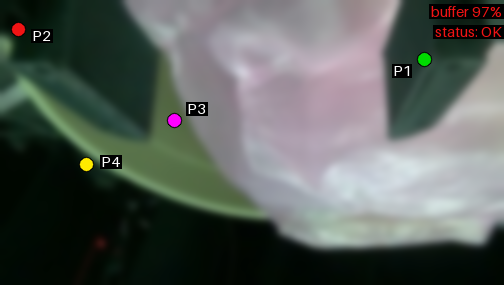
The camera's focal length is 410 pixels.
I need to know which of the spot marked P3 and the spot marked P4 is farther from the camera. The spot marked P4
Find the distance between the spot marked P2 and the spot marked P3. 25.1 cm
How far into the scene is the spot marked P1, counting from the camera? 6.8 cm
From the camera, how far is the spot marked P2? 7.5 cm
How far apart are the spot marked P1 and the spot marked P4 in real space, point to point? 208.7 cm
